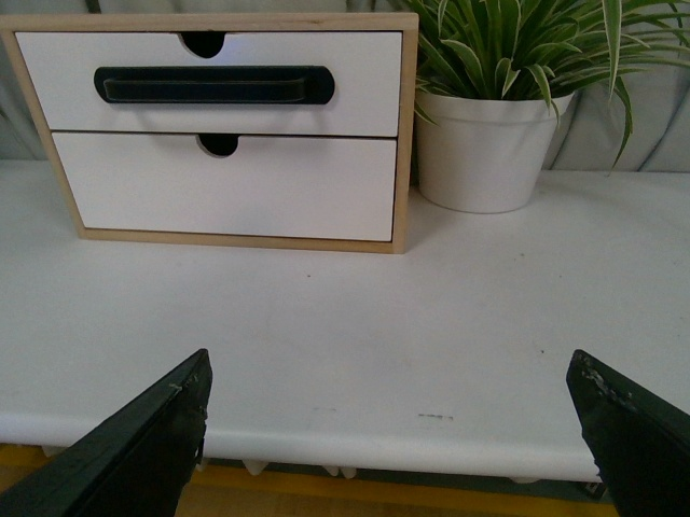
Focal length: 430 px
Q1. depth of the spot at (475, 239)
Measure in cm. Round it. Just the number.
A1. 45

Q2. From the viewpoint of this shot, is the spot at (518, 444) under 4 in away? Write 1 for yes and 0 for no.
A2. 0

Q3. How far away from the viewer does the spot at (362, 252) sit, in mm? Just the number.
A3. 429

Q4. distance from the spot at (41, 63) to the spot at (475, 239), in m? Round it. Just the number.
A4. 0.43

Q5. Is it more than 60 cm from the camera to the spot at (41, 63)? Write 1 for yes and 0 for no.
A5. 0

